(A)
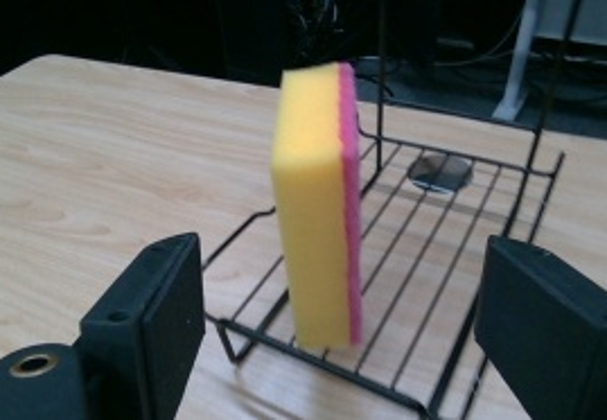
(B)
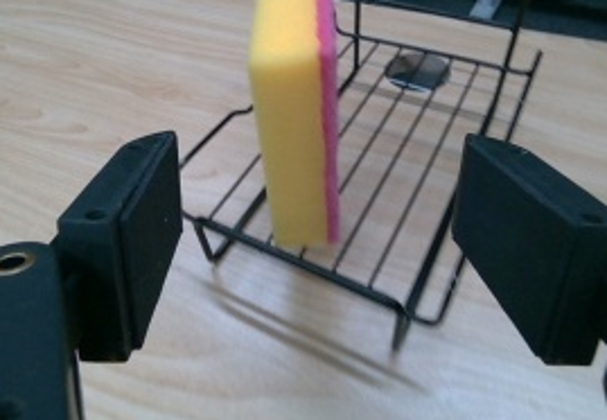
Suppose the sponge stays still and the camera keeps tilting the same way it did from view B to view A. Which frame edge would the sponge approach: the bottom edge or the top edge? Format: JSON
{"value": "the bottom edge"}
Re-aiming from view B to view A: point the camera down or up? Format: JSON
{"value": "up"}
